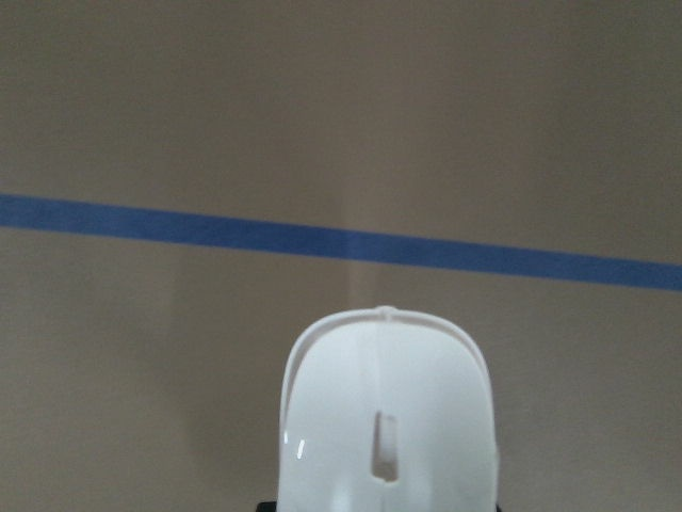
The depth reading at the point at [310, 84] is 157 mm.
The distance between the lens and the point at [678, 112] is 178 mm.
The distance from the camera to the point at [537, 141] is 172 mm.
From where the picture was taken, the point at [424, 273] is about 177 mm away.
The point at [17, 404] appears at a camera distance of 168 mm.
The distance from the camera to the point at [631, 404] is 205 mm.
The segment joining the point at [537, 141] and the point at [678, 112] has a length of 56 mm.
